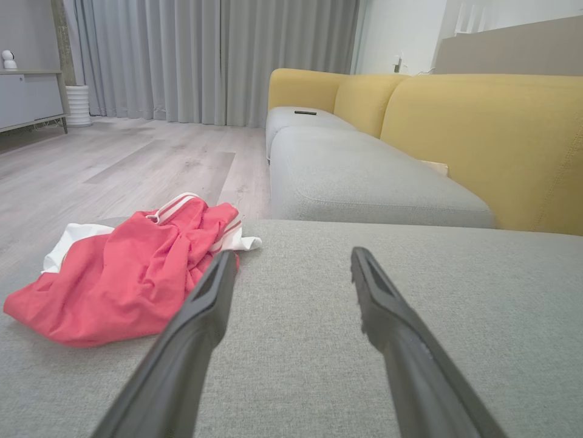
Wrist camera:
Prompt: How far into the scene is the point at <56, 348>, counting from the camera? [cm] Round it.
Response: 23 centimetres

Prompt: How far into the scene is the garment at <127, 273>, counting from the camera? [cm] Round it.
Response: 27 centimetres

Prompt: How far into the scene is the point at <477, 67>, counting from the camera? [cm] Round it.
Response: 142 centimetres

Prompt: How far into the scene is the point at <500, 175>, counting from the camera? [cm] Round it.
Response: 83 centimetres

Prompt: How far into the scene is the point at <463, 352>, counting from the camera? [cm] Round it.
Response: 26 centimetres

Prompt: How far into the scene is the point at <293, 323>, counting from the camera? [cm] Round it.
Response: 28 centimetres

